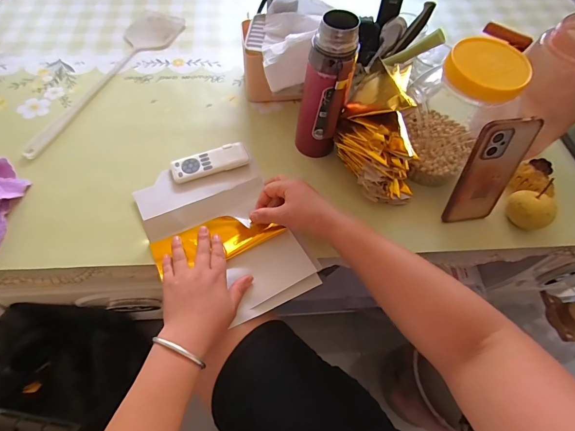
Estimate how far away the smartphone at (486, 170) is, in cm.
45.8
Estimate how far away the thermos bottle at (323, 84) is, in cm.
48.9
